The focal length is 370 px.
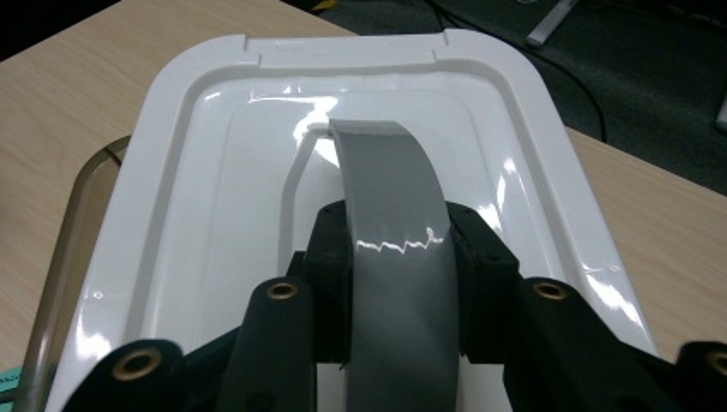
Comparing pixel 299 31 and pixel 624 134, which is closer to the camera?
pixel 299 31

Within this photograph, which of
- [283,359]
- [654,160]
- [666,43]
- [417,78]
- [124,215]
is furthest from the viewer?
[666,43]

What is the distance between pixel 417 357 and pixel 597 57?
1848 millimetres

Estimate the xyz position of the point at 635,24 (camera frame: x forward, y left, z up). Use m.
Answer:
(1.659, -1.222, 0.810)

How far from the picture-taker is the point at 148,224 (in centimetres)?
16.7

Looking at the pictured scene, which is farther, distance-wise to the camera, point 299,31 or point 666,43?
point 666,43

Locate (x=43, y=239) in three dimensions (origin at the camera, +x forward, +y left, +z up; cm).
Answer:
(32.8, 28.3, -3.0)

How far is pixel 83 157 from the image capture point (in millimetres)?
377

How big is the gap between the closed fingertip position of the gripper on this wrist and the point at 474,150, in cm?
11.0

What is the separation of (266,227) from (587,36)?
74.44 inches

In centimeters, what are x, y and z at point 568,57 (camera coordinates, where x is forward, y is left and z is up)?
(151.5, -84.1, 60.6)

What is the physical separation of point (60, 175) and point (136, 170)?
26.1 cm

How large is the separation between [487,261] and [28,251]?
1.319 ft

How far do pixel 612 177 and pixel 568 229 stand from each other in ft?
0.964

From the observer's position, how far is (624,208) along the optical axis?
0.376 m

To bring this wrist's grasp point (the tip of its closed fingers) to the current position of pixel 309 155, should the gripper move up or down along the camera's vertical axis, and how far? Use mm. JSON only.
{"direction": "up", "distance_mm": 34}

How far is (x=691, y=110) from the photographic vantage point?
4.512ft

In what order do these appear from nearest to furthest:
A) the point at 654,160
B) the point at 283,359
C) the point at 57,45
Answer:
the point at 283,359
the point at 57,45
the point at 654,160

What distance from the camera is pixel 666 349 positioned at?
0.303 meters

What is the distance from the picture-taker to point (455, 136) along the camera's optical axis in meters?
0.206

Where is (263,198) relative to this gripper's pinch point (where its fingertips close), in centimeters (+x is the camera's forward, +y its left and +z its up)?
(7.7, 5.9, 1.0)

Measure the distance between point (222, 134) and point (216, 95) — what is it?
1.15 inches

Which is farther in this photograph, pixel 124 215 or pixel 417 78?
pixel 417 78

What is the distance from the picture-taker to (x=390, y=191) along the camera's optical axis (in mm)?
91

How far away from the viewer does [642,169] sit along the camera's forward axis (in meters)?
0.407

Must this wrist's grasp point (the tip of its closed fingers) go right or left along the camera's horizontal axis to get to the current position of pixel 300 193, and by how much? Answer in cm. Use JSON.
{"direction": "left", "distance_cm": 4.1}

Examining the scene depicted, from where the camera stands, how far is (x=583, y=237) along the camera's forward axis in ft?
0.538
